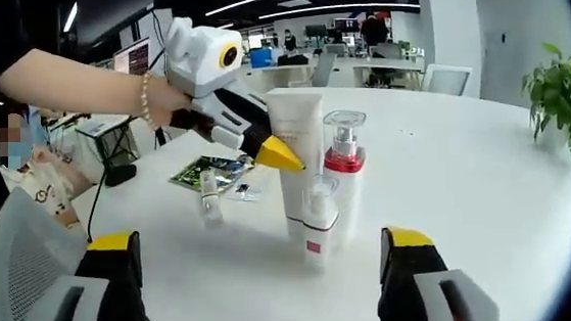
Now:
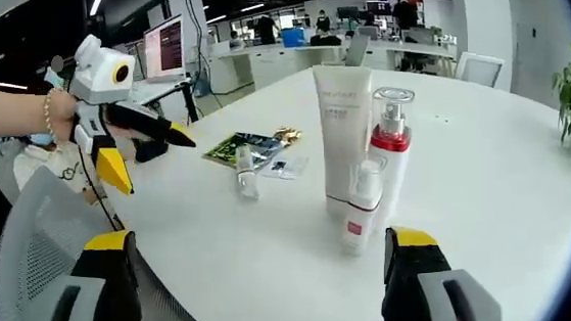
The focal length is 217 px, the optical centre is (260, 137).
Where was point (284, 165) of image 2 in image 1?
[247, 187]
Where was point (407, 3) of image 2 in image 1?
[375, 19]
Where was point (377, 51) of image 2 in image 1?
[344, 68]
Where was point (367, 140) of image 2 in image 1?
[320, 163]
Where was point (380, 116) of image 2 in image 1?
[332, 139]
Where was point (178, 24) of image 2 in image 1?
[146, 46]
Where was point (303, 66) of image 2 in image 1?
[270, 87]
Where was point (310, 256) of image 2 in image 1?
[273, 274]
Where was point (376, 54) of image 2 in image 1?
[343, 72]
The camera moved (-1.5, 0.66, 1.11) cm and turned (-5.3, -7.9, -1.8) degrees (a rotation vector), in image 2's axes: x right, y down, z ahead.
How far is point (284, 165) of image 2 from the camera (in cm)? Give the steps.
In image 1: (247, 187)
Lens distortion: small
Without the rotation = (247, 187) rotated by (5.3, 7.9, 1.8) degrees = (276, 166)
Disparity in x = 276 − 284 = -8 px, too small to triangulate
Depth by eye ≈ 39.5 cm
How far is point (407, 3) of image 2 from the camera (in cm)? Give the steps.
In image 1: (375, 19)
Lens distortion: too large to triangulate
Depth by eye ≈ 281.3 cm
